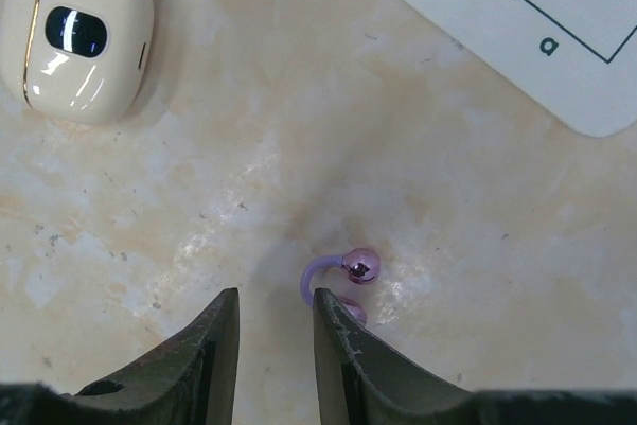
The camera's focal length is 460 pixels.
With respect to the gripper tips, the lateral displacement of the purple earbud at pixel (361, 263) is 30mm right.
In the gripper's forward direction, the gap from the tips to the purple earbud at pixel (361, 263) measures 17mm.
